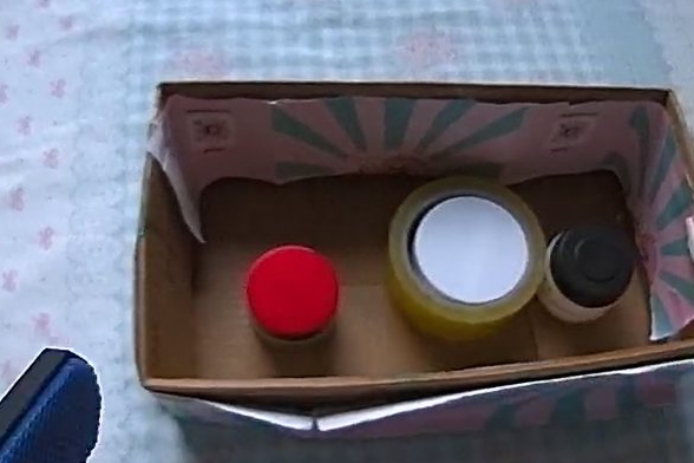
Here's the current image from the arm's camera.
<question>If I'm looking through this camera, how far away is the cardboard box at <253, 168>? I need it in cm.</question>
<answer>The cardboard box at <253, 168> sits about 45.5 cm away.</answer>
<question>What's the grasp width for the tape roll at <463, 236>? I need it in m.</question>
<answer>Something like 0.092 m.</answer>
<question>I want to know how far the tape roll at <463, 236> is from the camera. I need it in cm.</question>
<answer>About 43.2 cm.</answer>
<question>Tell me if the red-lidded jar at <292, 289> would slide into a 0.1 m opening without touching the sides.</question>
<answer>yes</answer>
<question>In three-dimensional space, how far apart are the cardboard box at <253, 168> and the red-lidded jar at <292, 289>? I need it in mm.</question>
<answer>approx 94 mm</answer>
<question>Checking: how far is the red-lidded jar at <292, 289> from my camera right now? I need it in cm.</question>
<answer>Roughly 39.8 cm from the viewpoint.</answer>
